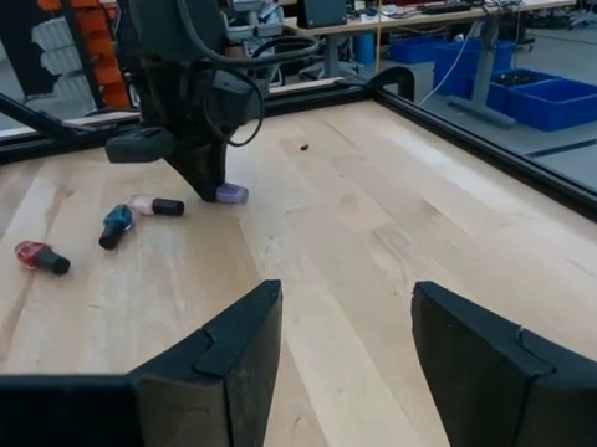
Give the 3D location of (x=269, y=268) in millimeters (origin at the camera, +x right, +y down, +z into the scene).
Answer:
(-24, 38, 337)

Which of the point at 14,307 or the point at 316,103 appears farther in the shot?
the point at 316,103

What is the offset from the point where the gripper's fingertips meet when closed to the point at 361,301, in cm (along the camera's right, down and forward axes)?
(3.4, 3.8, 18.9)

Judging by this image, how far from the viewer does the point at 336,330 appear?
10.82 inches

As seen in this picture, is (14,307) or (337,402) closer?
(337,402)

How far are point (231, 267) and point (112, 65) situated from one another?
2.321m

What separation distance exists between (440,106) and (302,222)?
3.123 meters

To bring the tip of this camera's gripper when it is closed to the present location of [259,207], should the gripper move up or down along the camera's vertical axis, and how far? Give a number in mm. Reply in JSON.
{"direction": "up", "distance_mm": 35}

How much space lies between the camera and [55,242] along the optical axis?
15.69 inches

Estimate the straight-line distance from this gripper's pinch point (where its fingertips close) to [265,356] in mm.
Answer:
34

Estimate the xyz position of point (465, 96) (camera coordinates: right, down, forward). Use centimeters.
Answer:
(131.0, -99.7, 312.3)

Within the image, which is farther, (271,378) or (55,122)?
(55,122)

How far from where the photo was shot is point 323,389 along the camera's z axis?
0.238 m

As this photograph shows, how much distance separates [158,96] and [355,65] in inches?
140.02

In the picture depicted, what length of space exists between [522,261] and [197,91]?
312 mm

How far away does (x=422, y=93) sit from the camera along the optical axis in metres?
3.314

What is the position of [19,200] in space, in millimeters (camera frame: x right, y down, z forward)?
(-331, -27, 481)

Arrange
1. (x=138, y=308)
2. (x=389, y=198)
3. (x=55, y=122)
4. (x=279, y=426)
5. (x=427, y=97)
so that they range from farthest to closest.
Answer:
1. (x=427, y=97)
2. (x=55, y=122)
3. (x=389, y=198)
4. (x=138, y=308)
5. (x=279, y=426)

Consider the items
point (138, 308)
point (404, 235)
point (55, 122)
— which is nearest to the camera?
point (138, 308)

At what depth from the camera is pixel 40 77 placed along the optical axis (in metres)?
3.332

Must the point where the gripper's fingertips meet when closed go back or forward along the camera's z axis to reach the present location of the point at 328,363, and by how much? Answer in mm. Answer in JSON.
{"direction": "forward", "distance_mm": 144}

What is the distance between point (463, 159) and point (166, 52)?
357 mm

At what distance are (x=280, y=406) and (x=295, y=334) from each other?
0.054 metres

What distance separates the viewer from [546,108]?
2.590 meters

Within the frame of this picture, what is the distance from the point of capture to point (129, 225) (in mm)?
412

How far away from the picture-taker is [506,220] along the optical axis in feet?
1.215

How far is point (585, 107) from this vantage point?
103.82 inches
